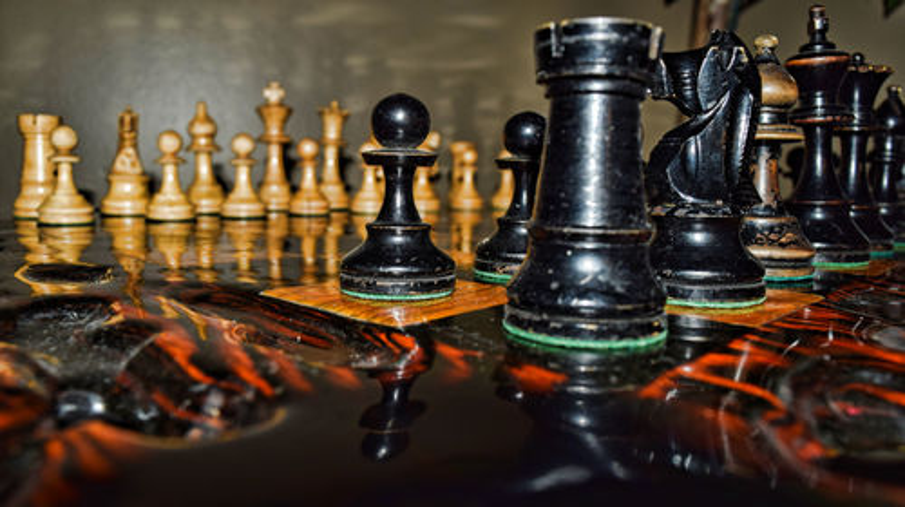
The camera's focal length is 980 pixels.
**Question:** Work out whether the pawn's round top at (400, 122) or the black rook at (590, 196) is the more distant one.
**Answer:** The pawn's round top.

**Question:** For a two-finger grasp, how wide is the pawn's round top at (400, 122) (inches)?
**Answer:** Roughly 0.5 inches.

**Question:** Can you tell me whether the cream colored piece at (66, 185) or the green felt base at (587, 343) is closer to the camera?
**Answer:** The green felt base.

